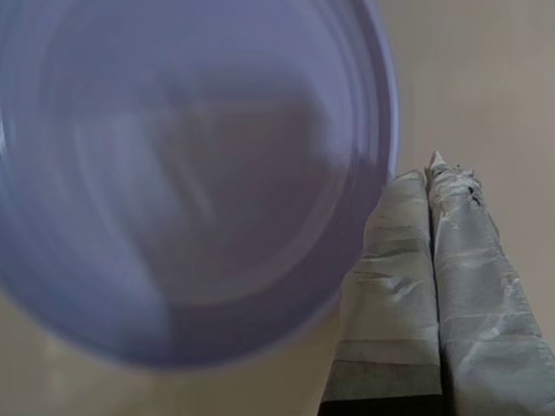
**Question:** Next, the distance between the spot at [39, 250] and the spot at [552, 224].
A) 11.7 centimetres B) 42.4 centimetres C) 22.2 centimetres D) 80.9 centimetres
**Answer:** C

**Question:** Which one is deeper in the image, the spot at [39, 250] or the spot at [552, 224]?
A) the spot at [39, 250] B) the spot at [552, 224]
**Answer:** A

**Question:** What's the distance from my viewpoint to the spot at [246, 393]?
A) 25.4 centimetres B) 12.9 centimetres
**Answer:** A

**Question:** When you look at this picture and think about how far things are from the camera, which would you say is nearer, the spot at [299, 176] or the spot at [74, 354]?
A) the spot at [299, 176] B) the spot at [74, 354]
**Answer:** A

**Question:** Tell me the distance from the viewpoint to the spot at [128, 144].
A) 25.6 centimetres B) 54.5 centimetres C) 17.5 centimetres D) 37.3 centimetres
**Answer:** A

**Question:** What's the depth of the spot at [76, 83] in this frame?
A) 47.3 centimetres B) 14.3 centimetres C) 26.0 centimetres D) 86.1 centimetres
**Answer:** C

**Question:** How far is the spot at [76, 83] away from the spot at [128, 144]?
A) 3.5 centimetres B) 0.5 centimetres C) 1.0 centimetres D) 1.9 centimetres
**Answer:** A

